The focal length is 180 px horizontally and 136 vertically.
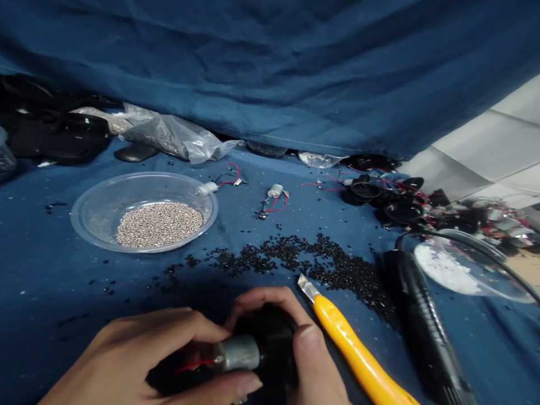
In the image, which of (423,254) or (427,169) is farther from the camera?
(427,169)

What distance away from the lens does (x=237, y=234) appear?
265mm

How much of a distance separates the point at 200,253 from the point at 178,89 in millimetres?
395

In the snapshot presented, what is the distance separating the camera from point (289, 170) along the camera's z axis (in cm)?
44.8

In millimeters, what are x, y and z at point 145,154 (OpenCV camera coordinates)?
(-239, -123, 319)

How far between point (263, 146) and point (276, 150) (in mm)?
37

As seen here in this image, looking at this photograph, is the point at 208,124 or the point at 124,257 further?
the point at 208,124

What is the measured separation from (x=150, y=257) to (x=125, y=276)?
0.03 meters

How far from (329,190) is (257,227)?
0.24 meters

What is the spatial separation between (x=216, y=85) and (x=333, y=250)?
1.471 feet

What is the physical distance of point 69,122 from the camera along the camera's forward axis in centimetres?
25.7

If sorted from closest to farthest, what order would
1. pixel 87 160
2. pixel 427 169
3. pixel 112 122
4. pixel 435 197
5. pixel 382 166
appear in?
1. pixel 87 160
2. pixel 112 122
3. pixel 435 197
4. pixel 427 169
5. pixel 382 166

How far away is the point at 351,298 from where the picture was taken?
25.4 cm

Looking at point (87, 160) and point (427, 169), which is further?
point (427, 169)

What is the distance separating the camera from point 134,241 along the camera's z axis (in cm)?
19.3

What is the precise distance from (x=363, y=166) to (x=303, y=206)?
12.86 inches

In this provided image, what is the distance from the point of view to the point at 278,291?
0.15 meters

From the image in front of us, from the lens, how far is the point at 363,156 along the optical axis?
1.922 ft

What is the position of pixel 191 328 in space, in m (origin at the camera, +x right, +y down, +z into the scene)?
(-0.048, 0.102, 0.104)

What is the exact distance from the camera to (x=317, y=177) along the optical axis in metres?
0.47

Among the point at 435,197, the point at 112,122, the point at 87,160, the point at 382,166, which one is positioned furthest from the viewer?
the point at 382,166

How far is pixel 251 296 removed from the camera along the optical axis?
0.484 feet

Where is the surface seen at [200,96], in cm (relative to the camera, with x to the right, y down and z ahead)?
(-13.6, -27.5, 33.8)
